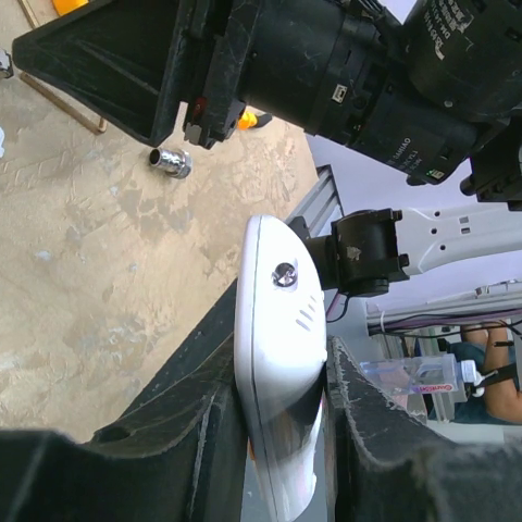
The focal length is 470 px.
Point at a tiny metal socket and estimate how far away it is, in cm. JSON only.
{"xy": [171, 162], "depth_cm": 36.0}
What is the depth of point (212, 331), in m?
0.402
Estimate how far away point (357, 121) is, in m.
0.205
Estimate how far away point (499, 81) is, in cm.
15.8
